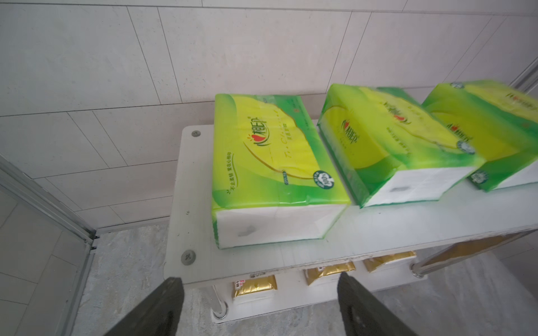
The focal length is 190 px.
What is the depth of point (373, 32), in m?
0.343
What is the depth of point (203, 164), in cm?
22.4
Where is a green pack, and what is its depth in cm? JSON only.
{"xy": [402, 159], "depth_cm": 15.3}
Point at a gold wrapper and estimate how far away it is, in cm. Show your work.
Location: (256, 285)
Edge pixels: (234, 289), (275, 281)
Span in the image = sqrt((275 - 234)^2 + (289 - 281)^2) = 42 px
Actual span: about 7.3 cm
Depth = focal length * actual span / span in the image = 190 * 7.3 / 42 = 33.0 cm
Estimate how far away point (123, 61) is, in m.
0.281
